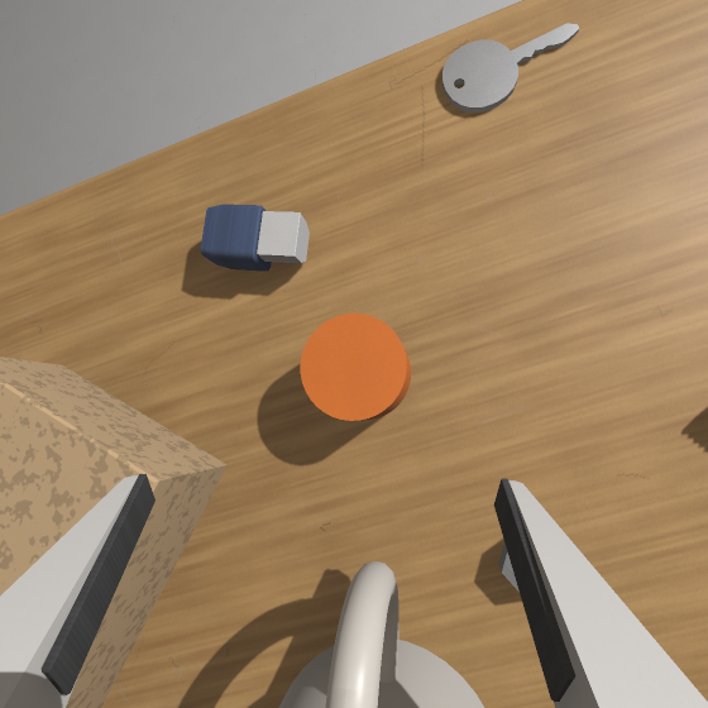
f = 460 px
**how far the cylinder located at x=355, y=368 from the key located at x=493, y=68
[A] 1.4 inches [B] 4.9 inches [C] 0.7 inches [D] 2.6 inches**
B

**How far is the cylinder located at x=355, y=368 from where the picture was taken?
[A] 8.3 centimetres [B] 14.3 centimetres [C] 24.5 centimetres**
B

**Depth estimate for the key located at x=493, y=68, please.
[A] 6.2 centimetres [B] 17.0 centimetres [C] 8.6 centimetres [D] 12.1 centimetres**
B

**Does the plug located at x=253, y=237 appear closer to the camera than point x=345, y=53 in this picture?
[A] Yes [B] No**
A

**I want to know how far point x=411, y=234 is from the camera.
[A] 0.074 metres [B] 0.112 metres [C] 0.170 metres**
C

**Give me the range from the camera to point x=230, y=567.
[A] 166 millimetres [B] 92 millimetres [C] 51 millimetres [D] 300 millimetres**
A

